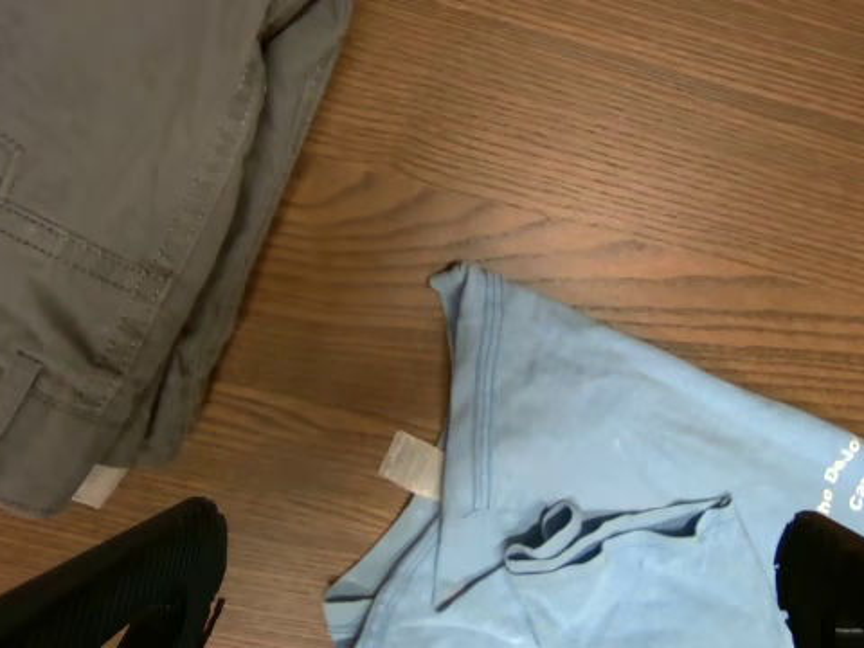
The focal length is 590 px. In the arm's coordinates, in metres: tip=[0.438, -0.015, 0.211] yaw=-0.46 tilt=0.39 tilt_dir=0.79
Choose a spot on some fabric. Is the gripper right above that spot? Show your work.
Fabric: pixel (121, 108)
Going straight down, the gripper lands at: (452, 355)
Error right in the image ≈ -0.116 m
Error up in the image ≈ 0.097 m
Image right, in the arm's axes = (cos(yaw), sin(yaw)) = (cos(-0.46), sin(-0.46)) = (0.896, -0.444)
Image up, in the arm's axes = (-sin(yaw), cos(yaw)) = (0.444, 0.896)
Move = error right * image right + error up * image up = -0.116 * (0.896, -0.444) + 0.097 * (0.444, 0.896) = (-0.061, 0.138) m
Goal = tip + move = (0.438, -0.015) + (-0.061, 0.138) = (0.377, 0.123) m
Length of the move = sqrt((-0.061)^2 + 0.138^2) = 0.151 m
Lined up (within 0.02 m)? 0.151 >= 0.02, so no
